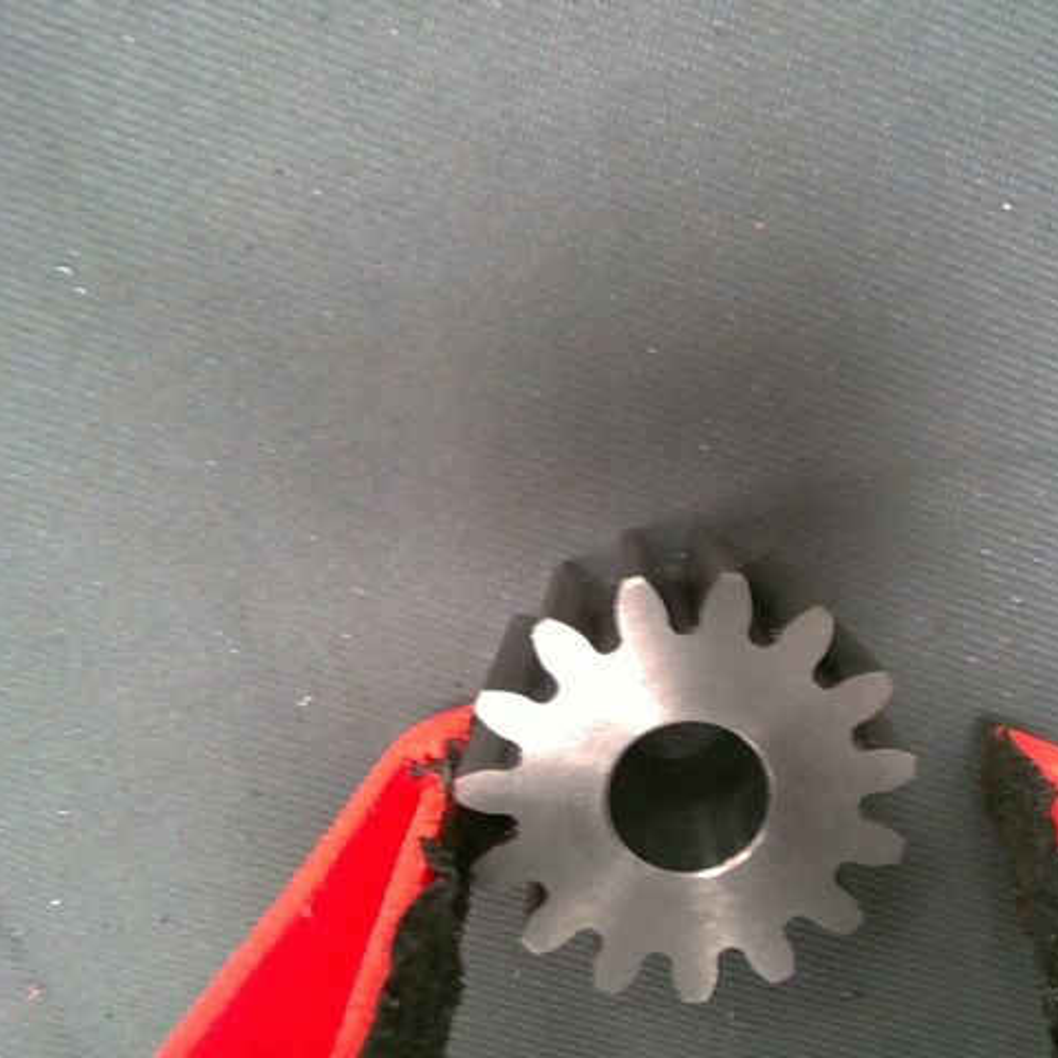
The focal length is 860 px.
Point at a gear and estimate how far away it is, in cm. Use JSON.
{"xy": [730, 827], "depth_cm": 8.0}
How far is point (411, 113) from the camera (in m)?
0.09
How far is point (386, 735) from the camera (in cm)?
9.8
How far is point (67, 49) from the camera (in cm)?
8.3
